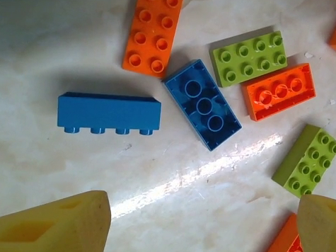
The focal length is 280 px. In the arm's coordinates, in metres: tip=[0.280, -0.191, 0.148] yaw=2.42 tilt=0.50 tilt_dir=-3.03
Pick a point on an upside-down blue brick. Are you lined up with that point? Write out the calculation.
Upside-down blue brick: pixel (202, 105)
Spot straight below the gripper: (145, 134)
Gap right in the image ≈ 0.040 m
Gap up in the image ≈ 0.024 m
Image right, in the arm's axes = (cos(yaw), sin(yaw)) = (cos(2.42), sin(2.42)) = (-0.751, 0.661)
Image up, in the arm's axes = (-sin(yaw), cos(yaw)) = (-0.661, -0.751)
Move = gap right × image right + gap up × image up = 0.040 × (-0.751, 0.661) + 0.024 × (-0.661, -0.751) = (-0.046, 0.008) m
Goal = tip + move = (0.280, -0.191) + (-0.046, 0.008) = (0.234, -0.183) m
Distance to move = √((-0.046)² + 0.008²) = 0.047 m
Lined up (within 0.02 m)? 0.047 ≥ 0.02, so no
